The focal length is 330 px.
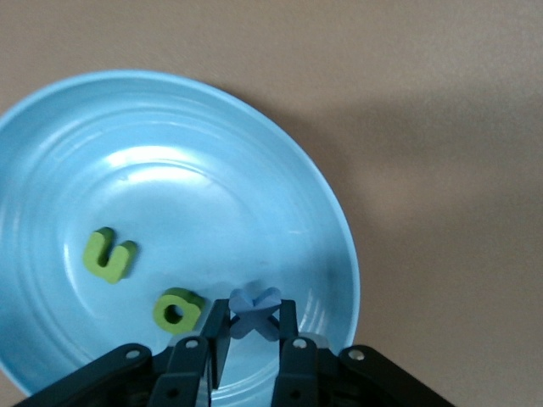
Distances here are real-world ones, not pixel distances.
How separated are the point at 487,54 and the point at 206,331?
0.169m

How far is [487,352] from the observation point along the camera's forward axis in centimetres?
17.7

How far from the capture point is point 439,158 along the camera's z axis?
0.156 meters

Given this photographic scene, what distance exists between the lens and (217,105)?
0.138 m

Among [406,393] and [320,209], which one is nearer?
[406,393]

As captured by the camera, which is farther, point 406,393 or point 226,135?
point 226,135

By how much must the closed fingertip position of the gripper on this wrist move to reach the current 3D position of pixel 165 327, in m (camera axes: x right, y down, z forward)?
(-0.048, 0.002, 0.009)

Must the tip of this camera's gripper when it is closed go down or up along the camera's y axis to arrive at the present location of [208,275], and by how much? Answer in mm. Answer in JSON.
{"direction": "up", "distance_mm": 26}

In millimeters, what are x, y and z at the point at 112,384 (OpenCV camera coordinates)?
(-48, 53, 97)

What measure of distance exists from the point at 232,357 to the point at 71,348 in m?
0.096

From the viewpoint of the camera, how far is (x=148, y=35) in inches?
6.10

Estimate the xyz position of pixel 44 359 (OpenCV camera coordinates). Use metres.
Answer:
(-0.131, 0.087, 0.186)

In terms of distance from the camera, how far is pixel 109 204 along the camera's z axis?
0.171 meters

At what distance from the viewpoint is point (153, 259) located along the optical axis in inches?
6.92

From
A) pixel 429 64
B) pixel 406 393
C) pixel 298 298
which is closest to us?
pixel 406 393

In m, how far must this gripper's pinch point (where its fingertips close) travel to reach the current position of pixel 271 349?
0.022

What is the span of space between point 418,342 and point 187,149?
0.161m

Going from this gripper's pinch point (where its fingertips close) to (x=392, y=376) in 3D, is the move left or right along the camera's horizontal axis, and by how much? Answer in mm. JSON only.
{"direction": "right", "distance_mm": 46}

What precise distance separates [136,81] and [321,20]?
86 millimetres

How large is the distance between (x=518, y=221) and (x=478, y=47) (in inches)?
3.33

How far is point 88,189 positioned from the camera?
17.0 centimetres

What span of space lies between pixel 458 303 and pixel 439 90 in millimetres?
109

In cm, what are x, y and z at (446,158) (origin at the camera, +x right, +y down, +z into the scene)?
(8.2, -2.3, 15.6)

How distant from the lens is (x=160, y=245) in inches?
6.83

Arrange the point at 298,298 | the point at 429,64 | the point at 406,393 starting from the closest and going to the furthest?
the point at 406,393 < the point at 429,64 < the point at 298,298

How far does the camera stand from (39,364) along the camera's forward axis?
184mm

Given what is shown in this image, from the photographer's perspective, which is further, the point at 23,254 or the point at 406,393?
the point at 23,254
